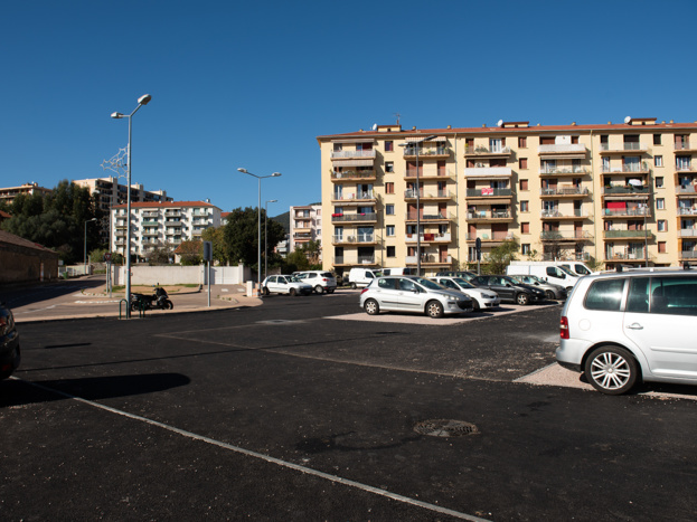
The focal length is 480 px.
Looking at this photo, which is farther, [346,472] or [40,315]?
[40,315]

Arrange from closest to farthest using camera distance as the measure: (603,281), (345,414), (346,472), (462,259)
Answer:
1. (346,472)
2. (345,414)
3. (603,281)
4. (462,259)

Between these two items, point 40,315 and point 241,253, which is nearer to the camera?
point 40,315

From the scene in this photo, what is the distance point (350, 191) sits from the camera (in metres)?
60.5

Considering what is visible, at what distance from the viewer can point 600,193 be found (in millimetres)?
58638

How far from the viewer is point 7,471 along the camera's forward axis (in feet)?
12.5

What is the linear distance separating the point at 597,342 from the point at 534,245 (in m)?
55.8

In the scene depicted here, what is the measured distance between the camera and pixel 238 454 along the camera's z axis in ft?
13.6

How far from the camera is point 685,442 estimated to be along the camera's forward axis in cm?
448

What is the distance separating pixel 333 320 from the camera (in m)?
16.3

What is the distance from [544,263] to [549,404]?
2814 cm

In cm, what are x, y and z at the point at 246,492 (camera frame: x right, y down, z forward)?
(-74, 168, 342)

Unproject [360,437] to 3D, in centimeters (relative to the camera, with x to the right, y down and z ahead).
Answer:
(12, 171, 459)

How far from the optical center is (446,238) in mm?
58619

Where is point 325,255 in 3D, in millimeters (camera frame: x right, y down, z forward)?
(-3046, -721, 61003)

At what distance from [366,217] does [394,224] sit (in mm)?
3697

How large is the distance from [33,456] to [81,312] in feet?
63.0

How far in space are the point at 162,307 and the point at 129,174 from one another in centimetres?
649

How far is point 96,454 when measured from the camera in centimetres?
416

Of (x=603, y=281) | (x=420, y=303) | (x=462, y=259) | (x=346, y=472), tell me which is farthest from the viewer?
(x=462, y=259)

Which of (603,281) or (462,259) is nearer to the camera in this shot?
(603,281)

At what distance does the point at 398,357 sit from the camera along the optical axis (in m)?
9.13

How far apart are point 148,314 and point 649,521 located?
63.0 ft
